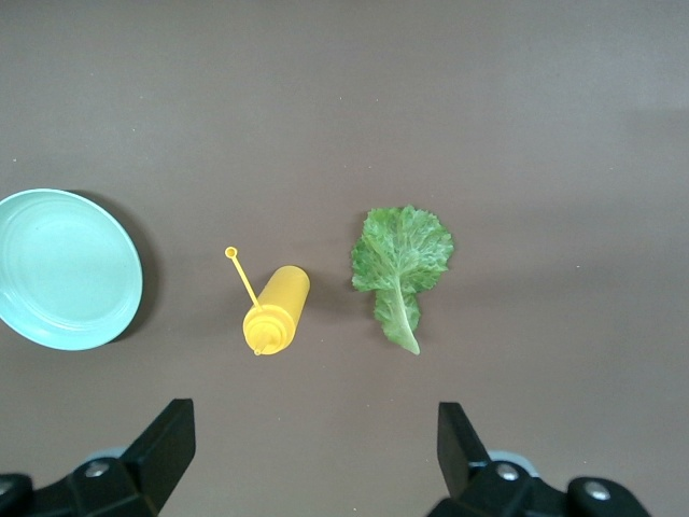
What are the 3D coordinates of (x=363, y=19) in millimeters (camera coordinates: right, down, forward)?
(17, -255, 440)

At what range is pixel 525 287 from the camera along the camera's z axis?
508 millimetres

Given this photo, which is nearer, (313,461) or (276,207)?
(276,207)

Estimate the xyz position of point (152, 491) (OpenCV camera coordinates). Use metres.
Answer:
(-0.055, 0.066, 0.117)

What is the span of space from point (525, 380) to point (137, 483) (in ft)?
1.722

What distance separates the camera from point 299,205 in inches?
19.24

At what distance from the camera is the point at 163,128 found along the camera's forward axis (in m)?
0.471

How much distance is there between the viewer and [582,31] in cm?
43.8

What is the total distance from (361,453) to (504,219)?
365 millimetres

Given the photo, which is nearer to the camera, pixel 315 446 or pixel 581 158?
pixel 581 158

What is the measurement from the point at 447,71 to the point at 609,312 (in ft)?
1.158

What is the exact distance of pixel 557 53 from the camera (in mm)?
444

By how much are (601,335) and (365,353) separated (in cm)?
29.8

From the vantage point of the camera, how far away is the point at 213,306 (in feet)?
1.713

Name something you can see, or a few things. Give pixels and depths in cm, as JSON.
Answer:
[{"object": "mint-green plate", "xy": [65, 268], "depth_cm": 50.9}, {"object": "green lettuce leaf", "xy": [402, 264], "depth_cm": 48.2}, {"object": "yellow squeeze bottle", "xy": [276, 311], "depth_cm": 37.2}]

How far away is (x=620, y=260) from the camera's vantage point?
0.497m

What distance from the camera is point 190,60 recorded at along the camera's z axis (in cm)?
45.3
